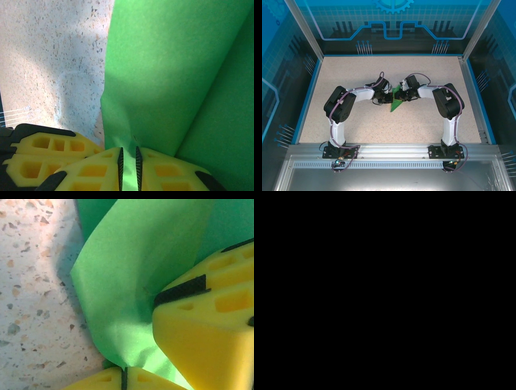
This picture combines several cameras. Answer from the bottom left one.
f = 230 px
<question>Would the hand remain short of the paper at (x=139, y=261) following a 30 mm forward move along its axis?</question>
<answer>no</answer>
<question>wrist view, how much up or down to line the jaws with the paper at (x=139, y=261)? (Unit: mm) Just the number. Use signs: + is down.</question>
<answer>-46</answer>
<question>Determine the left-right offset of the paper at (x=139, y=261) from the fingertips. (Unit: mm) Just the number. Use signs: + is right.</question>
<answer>+5</answer>
